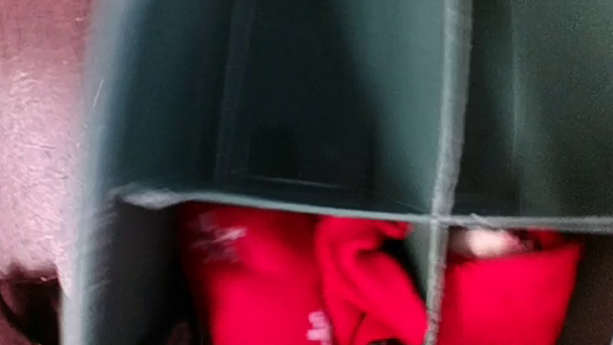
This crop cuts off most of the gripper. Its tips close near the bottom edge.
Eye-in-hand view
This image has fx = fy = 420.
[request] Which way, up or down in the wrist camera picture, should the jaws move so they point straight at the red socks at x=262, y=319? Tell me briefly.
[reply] The answer is up.
